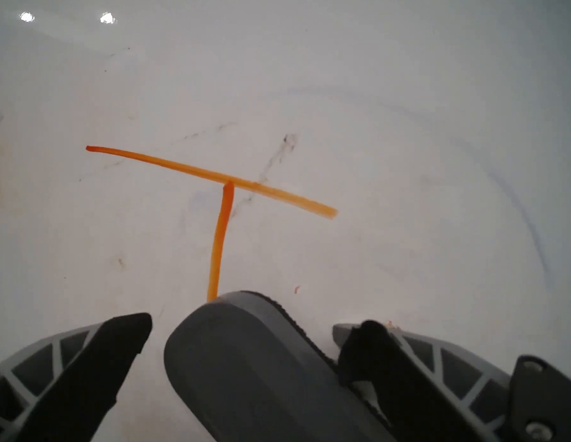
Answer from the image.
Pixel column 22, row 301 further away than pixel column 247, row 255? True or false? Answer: true
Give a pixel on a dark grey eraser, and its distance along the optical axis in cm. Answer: column 284, row 412, 10 cm
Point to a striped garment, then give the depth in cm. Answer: no striped garment in view
